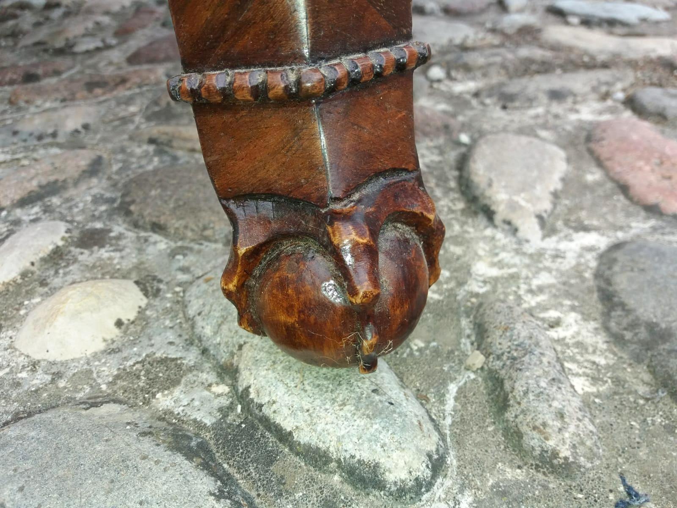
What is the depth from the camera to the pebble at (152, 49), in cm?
68.3
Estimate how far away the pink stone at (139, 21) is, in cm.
80.7
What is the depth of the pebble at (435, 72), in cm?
62.0
